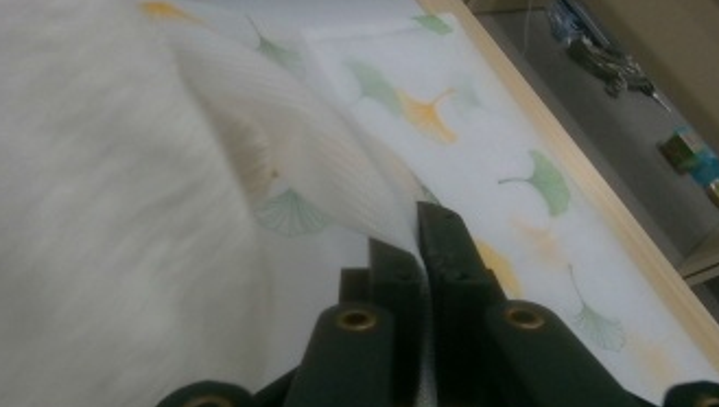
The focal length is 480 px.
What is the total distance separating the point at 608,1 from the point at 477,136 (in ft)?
4.985

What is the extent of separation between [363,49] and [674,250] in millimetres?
1984

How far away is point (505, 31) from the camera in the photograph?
202.1cm

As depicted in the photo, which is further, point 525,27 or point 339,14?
point 525,27

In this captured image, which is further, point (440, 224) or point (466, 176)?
point (466, 176)

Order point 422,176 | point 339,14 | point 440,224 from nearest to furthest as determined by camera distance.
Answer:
point 440,224
point 422,176
point 339,14

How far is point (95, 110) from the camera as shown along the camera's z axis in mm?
135

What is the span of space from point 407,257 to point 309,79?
0.249 meters

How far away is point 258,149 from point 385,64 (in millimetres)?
226

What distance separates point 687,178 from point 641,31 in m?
1.014

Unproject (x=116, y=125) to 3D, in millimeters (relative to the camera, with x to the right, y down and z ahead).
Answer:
(-70, -22, 137)

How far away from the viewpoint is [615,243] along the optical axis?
1.193ft

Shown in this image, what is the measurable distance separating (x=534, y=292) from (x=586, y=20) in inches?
86.00

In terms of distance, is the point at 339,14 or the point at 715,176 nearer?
the point at 339,14

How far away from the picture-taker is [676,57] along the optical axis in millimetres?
1459

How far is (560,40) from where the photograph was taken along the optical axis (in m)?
2.224

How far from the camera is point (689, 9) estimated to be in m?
1.369

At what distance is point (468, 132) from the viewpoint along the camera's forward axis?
0.358 metres

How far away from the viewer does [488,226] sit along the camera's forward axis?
317mm

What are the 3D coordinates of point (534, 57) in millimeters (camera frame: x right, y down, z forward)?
(789, -656, 2133)

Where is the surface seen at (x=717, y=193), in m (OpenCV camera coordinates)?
(1.675, -0.046, 2.178)

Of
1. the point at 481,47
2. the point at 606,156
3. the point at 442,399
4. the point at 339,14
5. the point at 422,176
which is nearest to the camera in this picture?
the point at 442,399

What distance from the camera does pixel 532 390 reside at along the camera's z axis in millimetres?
55
